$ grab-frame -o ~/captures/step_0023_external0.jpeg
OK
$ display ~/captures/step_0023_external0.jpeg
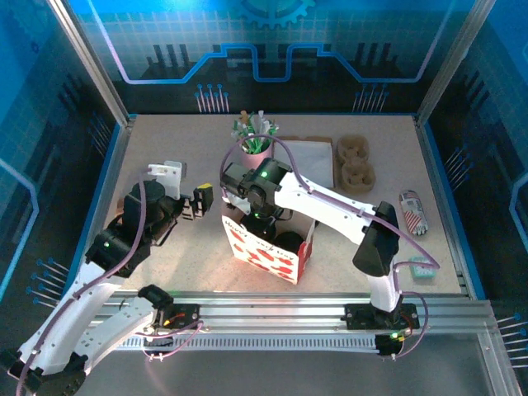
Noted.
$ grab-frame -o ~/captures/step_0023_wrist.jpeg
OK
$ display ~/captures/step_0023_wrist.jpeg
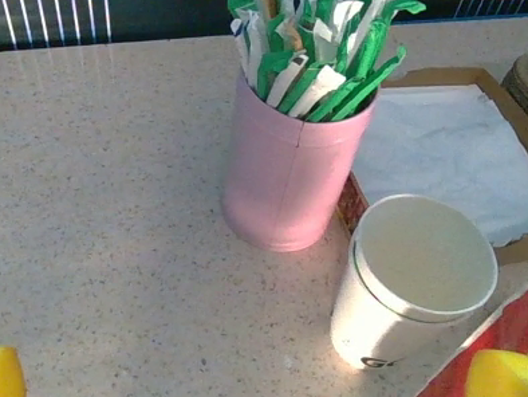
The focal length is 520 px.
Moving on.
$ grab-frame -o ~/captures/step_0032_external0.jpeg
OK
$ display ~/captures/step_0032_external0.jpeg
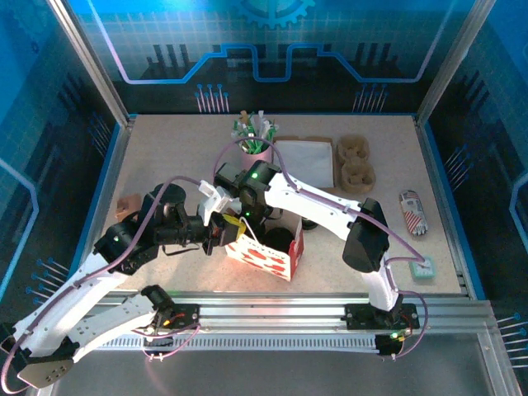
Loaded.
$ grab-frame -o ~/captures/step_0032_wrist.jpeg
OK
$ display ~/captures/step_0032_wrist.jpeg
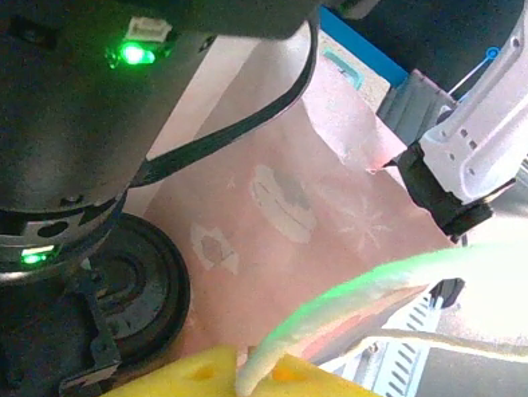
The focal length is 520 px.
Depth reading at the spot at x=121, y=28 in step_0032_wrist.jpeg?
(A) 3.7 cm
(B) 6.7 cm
B
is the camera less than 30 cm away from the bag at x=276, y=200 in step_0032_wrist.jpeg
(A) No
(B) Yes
B
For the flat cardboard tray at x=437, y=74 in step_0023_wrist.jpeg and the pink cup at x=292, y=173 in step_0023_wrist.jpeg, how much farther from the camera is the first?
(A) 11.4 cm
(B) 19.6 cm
B
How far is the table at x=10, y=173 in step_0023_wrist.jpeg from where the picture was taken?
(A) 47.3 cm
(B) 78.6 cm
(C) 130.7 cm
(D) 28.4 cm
A
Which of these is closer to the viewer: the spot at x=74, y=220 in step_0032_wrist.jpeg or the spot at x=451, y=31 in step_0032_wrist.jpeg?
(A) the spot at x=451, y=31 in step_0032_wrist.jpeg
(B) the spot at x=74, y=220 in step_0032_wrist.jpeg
B
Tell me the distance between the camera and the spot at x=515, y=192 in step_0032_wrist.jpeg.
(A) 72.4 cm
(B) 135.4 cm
A
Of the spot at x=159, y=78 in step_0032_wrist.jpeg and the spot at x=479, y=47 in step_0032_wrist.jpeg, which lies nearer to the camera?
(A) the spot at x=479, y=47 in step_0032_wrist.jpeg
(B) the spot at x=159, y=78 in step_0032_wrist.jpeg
B
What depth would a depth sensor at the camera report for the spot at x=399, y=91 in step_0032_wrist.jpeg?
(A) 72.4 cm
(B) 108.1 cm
A
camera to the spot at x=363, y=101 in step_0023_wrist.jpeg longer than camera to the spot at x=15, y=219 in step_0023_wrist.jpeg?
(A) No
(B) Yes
A
